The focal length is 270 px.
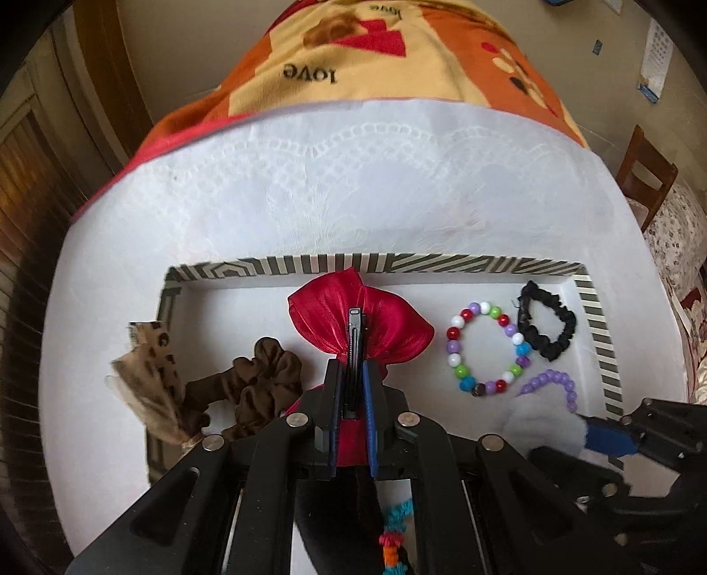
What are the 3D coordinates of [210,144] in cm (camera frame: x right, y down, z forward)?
(-12.1, -12.9, 18.1)

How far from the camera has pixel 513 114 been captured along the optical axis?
20.8 centimetres

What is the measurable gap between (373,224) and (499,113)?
0.649ft

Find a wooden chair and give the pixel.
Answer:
(645, 177)

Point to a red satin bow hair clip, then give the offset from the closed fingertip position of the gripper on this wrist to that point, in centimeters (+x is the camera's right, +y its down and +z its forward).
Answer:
[358, 323], offset (0.3, -2.2, -0.2)

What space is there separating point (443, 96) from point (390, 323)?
8.81 inches

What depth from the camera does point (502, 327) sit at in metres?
0.180

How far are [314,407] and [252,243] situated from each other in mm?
130

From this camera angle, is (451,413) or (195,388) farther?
(451,413)

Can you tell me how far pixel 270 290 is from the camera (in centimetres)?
18.0

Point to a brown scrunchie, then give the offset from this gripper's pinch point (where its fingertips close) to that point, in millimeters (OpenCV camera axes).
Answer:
(261, 381), offset (-51, 12, 10)

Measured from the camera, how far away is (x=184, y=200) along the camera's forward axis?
0.580 ft

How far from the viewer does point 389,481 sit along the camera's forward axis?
0.136 metres

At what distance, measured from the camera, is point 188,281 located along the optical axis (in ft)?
0.535

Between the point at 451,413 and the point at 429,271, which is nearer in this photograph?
the point at 451,413

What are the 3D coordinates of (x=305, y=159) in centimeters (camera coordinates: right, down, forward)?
(-3.7, -10.5, 18.8)

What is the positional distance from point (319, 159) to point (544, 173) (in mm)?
230

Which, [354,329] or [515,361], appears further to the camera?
[515,361]

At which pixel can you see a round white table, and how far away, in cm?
(354, 186), 18.8 cm

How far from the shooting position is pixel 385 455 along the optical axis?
0.068 m

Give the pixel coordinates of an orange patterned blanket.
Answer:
(376, 58)

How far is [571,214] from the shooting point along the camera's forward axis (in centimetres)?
21.9
